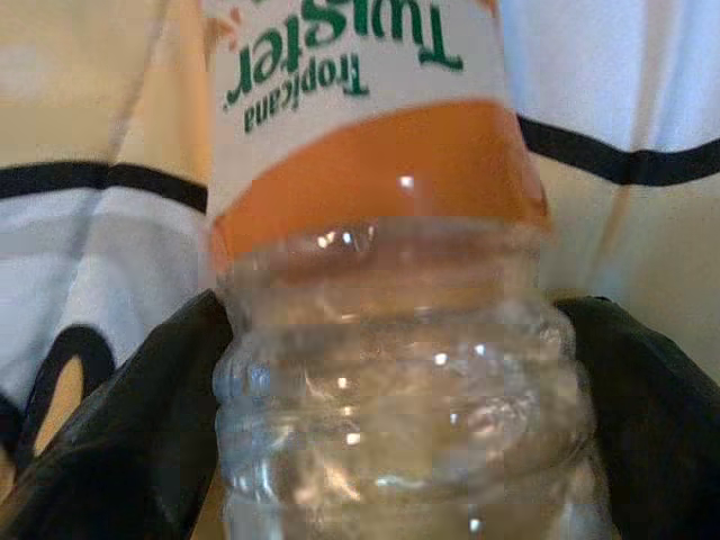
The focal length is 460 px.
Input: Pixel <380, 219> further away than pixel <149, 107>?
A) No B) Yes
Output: A
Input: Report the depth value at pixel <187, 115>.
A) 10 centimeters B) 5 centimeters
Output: A
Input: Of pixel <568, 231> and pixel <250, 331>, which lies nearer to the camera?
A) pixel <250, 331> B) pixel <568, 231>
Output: A
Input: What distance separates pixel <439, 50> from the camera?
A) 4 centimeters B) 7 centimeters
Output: B
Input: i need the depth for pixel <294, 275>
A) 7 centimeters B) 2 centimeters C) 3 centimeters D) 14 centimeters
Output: A
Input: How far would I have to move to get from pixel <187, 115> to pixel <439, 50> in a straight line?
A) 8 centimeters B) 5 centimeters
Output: B
